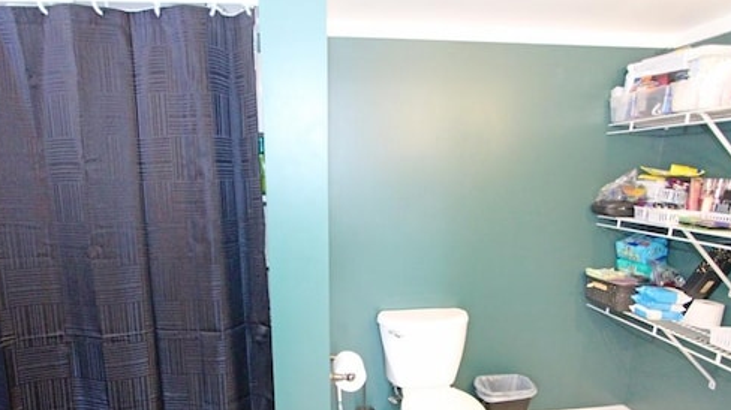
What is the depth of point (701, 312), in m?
2.13
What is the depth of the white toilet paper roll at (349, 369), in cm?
197.2
